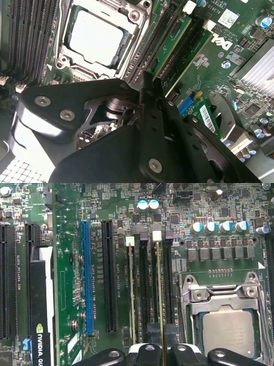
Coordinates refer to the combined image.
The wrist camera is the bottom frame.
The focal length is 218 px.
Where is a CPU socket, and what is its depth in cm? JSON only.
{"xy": [228, 326], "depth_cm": 18.0}
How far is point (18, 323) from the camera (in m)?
0.173
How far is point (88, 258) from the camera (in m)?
0.177
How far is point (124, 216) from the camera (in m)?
0.186
